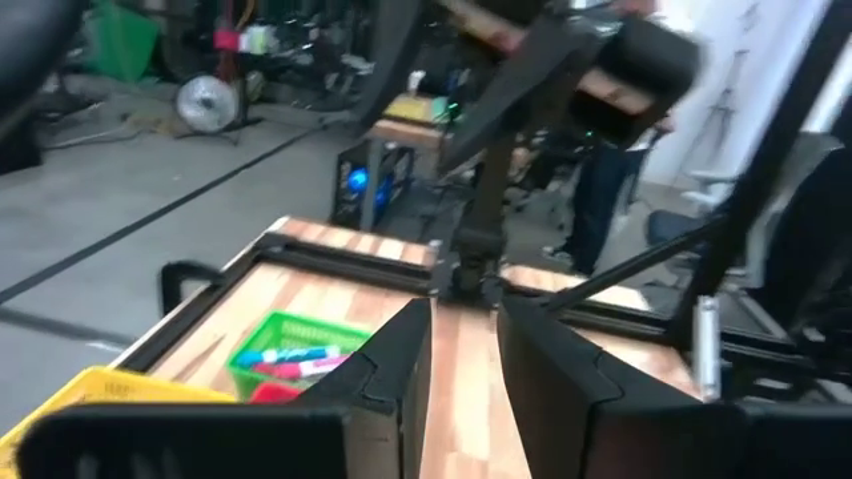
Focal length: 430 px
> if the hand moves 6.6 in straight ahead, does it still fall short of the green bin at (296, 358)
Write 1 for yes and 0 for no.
1
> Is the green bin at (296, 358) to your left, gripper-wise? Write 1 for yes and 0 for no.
1
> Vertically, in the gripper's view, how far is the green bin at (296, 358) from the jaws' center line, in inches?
down 9.1 in
